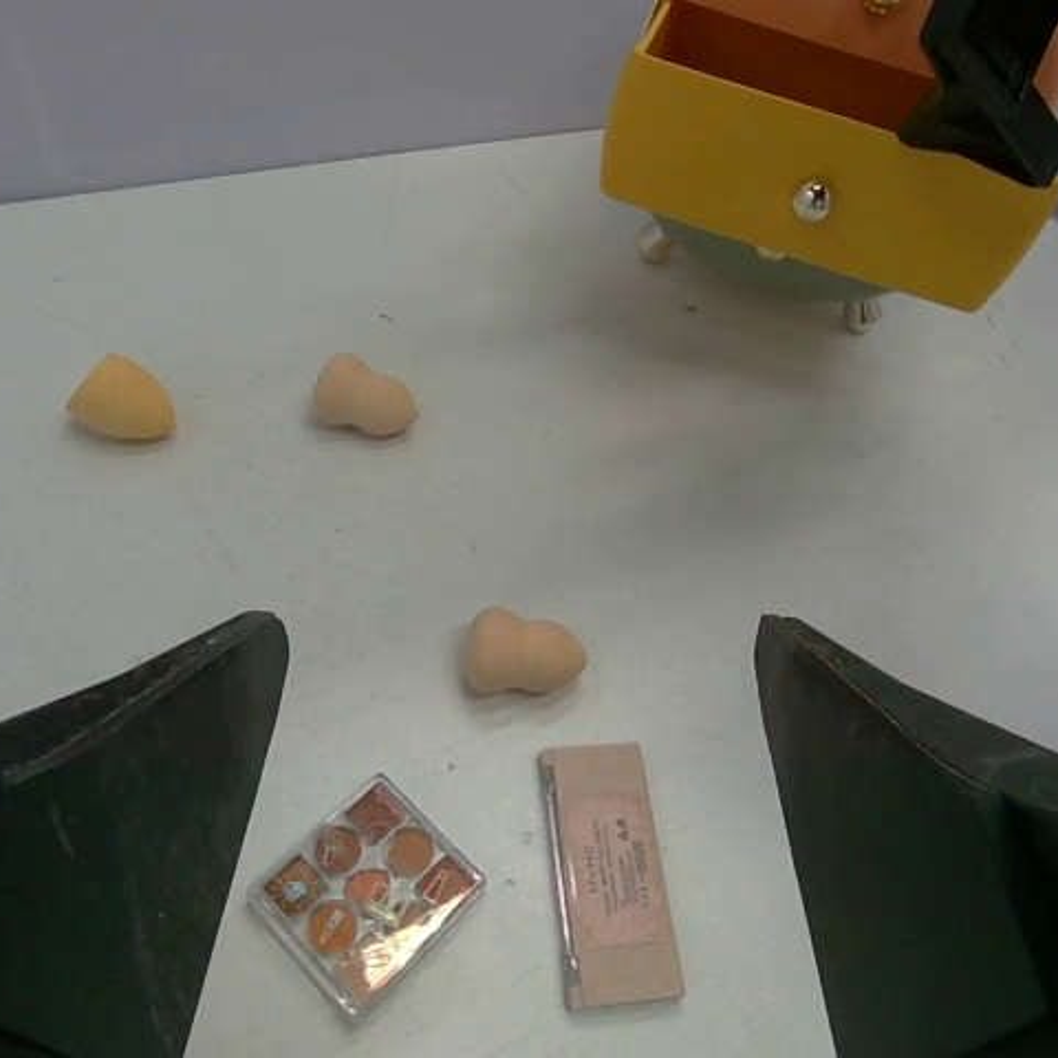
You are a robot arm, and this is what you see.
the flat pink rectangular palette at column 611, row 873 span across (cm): 4.6
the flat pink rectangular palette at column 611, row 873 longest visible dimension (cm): 10.4
